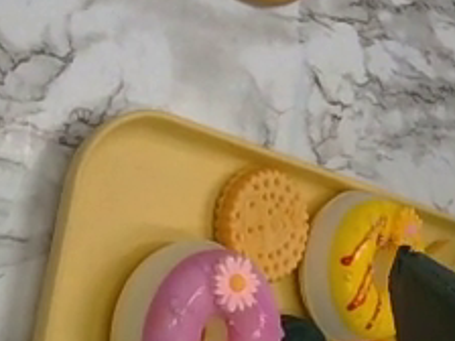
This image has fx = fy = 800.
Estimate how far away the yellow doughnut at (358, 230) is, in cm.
35.2
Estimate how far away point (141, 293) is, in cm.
27.9
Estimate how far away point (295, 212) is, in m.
0.340
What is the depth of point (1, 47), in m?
0.270
